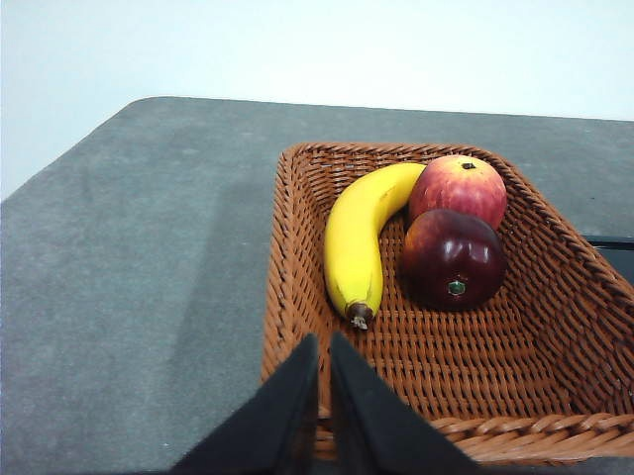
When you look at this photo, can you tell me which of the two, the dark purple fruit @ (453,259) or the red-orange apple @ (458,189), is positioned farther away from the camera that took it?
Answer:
The red-orange apple
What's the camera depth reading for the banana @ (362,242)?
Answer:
296 millimeters
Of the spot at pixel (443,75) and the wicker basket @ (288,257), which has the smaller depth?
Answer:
The wicker basket @ (288,257)
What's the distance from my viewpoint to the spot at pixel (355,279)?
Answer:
270 millimeters
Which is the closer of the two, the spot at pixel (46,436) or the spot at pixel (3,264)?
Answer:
The spot at pixel (46,436)
